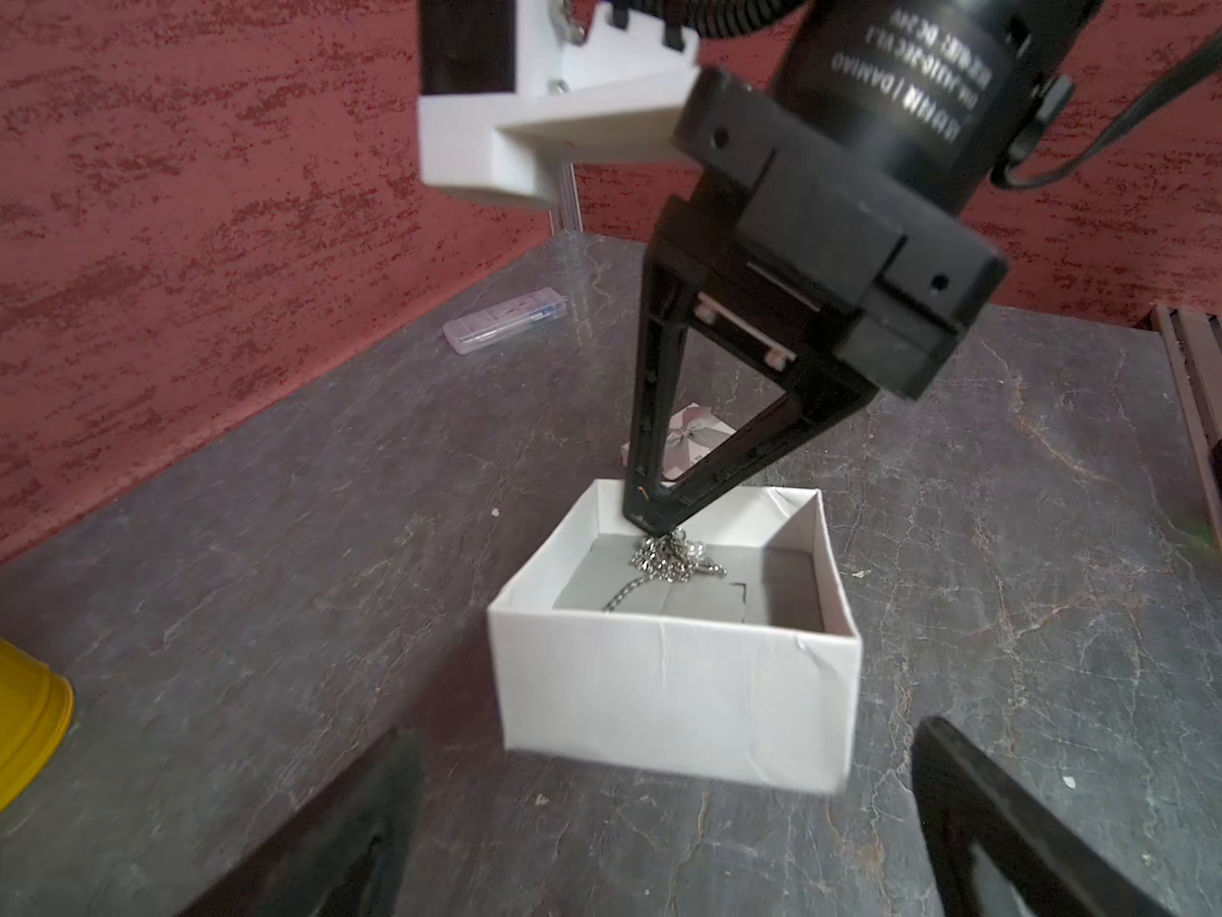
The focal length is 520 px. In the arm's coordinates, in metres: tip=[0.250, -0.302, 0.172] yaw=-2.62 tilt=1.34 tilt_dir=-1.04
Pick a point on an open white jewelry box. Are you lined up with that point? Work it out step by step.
Open white jewelry box: at (678, 699)
Spot straight below the gripper: below the image
Error right in the image: about 0.003 m
Error up in the image: about 0.012 m
Image right, in the arm's axes = (cos(yaw), sin(yaw)) = (cos(-2.62), sin(-2.62)) = (-0.867, -0.498)
Image up, in the arm's axes = (-sin(yaw), cos(yaw)) = (0.498, -0.867)
Move = error right * image right + error up * image up = 0.003 * (-0.867, -0.498) + 0.012 * (0.498, -0.867) = (0.003, -0.012) m
New position = tip + move = (0.250, -0.302) + (0.003, -0.012) = (0.253, -0.314) m
Distance to move = sqrt(0.003^2 + (-0.012)^2) = 0.012 m
Lined up (within 0.02 m)? 0.012 < 0.02, so yes
